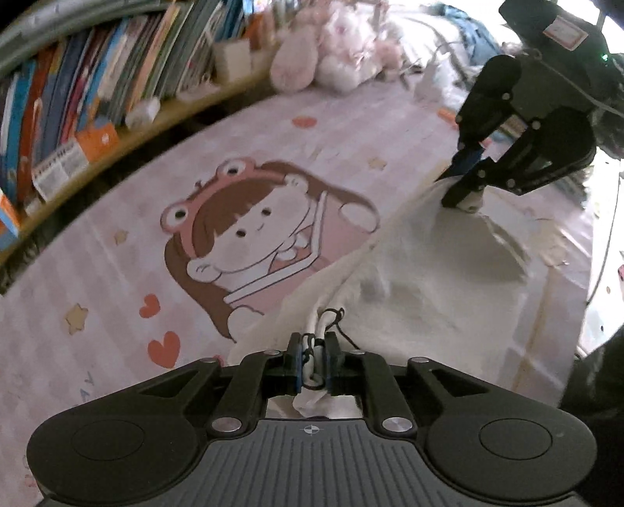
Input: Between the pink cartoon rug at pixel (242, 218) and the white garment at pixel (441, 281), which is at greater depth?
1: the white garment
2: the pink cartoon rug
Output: 2
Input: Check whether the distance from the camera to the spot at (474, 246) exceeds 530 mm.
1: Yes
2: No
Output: 2
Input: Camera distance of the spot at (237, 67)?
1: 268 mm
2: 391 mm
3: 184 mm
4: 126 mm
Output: 2
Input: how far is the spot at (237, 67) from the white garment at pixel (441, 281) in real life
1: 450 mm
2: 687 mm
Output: 1
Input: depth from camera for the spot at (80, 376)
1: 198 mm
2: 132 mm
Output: 1
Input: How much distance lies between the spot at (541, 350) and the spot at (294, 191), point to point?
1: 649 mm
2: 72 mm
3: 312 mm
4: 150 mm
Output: 3
